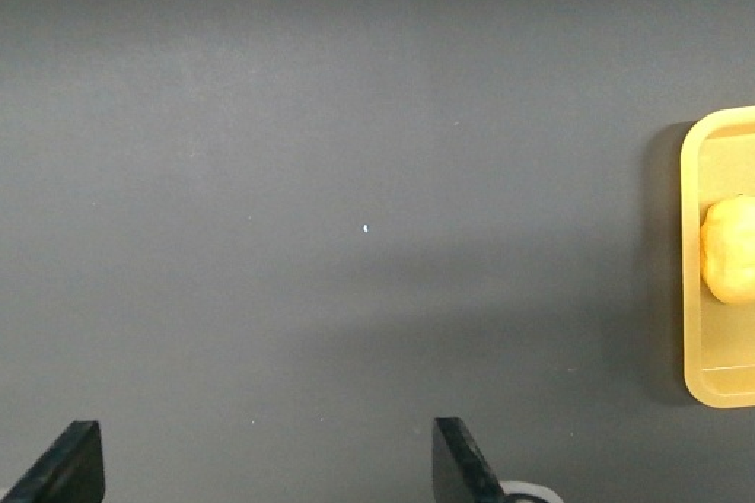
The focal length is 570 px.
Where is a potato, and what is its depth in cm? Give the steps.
Location: (735, 251)
Edge pixels: (733, 197), (733, 303)
Size in the image = 303 - 197 = 106 px
True size ≈ 9.0 cm
Depth = focal length × true size / size in the image = 570 × 9.0 / 106 = 48.4 cm
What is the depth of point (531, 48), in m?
0.489
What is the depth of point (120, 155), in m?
0.521
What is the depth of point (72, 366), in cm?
55.8
